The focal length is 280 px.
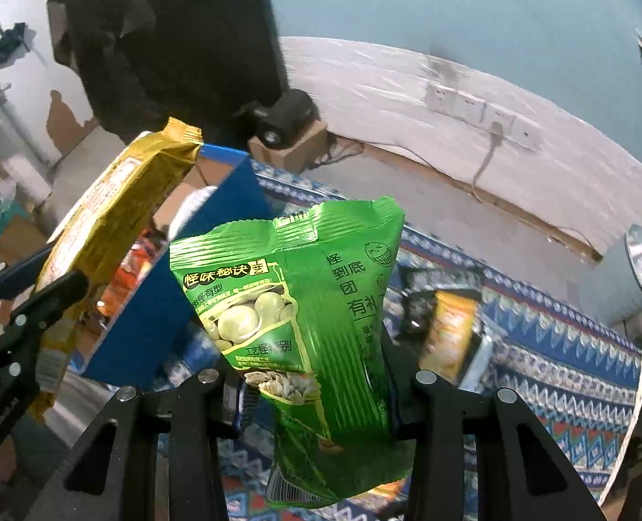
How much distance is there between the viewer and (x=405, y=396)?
0.242 feet

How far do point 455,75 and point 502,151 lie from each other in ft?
0.830

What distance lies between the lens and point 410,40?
0.530 meters

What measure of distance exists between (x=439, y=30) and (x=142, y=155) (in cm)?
71.2

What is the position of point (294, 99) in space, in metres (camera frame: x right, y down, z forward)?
(-0.088, -0.542, 0.833)

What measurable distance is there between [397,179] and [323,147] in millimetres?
293

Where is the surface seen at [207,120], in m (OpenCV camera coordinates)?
(-0.335, -0.411, 0.707)

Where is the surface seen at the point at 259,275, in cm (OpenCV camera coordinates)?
(-1.8, 0.4, 8.0)

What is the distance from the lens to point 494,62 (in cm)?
45.1

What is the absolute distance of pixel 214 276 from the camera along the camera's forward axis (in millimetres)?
79

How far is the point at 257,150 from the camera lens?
0.890 metres

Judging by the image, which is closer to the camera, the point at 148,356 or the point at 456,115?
the point at 148,356

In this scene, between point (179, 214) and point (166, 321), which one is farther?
point (179, 214)

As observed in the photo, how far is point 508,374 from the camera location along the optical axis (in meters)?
0.252

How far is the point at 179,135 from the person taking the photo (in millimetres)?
151

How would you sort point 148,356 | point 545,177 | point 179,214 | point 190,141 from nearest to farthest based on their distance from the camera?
1. point 190,141
2. point 148,356
3. point 179,214
4. point 545,177

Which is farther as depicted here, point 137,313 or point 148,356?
point 148,356

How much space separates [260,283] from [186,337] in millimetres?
285

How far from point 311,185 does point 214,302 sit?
0.335 meters

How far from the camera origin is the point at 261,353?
75 mm

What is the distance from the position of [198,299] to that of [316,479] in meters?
0.073

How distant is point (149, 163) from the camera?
13.1 cm

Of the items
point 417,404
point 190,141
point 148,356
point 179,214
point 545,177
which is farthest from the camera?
point 545,177
